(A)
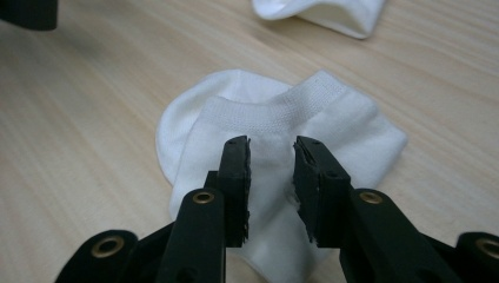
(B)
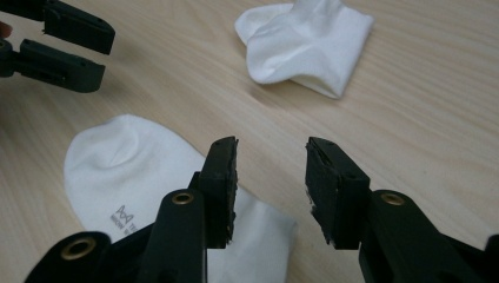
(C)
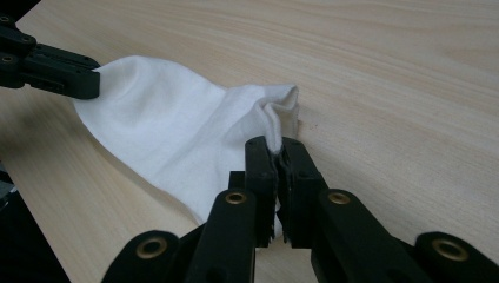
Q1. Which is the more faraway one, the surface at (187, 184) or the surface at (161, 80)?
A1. the surface at (161, 80)

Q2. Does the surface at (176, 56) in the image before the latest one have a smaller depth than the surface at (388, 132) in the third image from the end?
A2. no

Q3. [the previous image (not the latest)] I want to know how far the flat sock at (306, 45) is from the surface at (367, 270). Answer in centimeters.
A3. approx. 16.1 cm

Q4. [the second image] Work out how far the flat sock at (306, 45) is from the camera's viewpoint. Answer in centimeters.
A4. approx. 18.9 cm

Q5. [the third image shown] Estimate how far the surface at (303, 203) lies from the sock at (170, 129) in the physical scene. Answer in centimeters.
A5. approx. 12.4 cm

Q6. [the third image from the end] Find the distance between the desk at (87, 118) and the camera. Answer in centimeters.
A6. approx. 14.1 cm

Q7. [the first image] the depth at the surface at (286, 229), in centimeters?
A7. approx. 8.9 cm

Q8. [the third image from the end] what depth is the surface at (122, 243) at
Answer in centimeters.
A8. approx. 5.6 cm

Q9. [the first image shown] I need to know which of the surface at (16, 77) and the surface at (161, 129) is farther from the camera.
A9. the surface at (16, 77)

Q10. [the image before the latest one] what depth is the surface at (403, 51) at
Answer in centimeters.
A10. approx. 19.7 cm

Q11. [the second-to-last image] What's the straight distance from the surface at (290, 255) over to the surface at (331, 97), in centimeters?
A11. approx. 10.9 cm

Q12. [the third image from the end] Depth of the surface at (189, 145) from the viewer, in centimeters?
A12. approx. 10.2 cm

